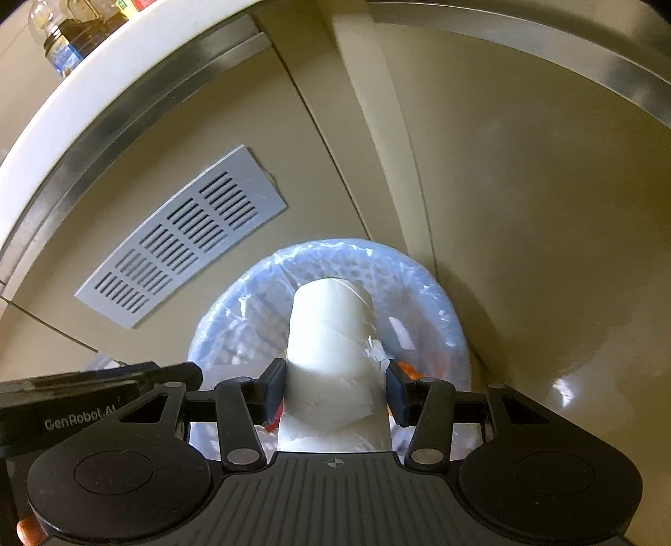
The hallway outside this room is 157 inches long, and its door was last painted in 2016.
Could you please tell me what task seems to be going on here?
Throwing something white away

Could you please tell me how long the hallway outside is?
157 inches

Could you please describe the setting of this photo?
It is an indoor space with a shiny beige floor, next to a cabinet with a vent panel and a pale countertop.

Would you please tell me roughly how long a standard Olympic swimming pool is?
A standard Olympic swimming pool is 50 metres long.

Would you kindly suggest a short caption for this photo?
Gripper holding a white roll over a lined bin

Range to the glossy floor seen at (566, 357) (centimetres)? Reply in plain English.
Somewhere near 15.2 cm.

